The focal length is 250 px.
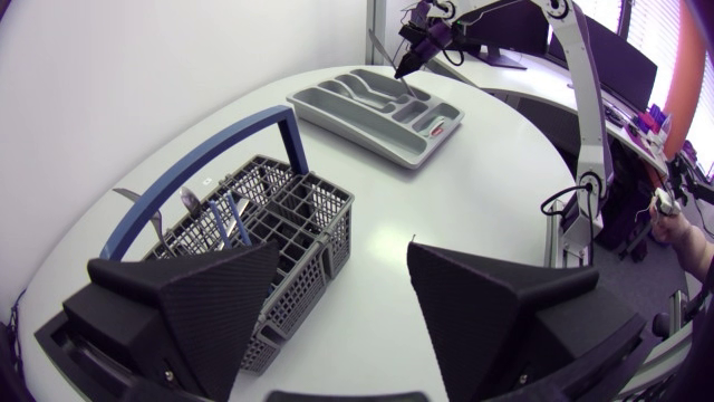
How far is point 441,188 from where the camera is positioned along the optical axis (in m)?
0.435

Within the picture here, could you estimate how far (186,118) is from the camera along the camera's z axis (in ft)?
2.007

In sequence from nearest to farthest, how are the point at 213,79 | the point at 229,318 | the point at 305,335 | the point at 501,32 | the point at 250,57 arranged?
the point at 229,318, the point at 305,335, the point at 213,79, the point at 250,57, the point at 501,32

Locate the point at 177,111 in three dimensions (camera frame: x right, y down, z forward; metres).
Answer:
(-0.473, -0.199, 0.577)

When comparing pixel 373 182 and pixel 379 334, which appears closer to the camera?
pixel 379 334

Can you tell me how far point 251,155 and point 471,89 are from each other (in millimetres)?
741

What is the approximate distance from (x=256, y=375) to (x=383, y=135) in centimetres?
49.7

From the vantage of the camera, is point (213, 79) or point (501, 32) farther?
point (501, 32)

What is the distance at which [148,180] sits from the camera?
0.461 meters

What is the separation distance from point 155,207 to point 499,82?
1169 mm

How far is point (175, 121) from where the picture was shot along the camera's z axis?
58.2 centimetres

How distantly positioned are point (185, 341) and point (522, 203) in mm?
519

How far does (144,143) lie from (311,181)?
22.23 inches

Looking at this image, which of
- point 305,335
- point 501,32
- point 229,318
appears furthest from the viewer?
point 501,32

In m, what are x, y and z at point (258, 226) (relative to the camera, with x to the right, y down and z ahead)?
(-0.087, 0.043, 0.236)

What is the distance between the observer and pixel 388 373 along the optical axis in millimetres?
225

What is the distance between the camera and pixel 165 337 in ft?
0.113

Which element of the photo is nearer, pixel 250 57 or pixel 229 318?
pixel 229 318

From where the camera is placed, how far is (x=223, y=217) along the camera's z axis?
0.780 feet

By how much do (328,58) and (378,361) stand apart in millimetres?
1112

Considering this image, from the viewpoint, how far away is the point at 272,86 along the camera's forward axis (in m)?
0.779

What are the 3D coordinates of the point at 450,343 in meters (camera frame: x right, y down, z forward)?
(0.033, 0.052, 0.065)

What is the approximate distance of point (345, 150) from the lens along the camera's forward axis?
1.688 ft
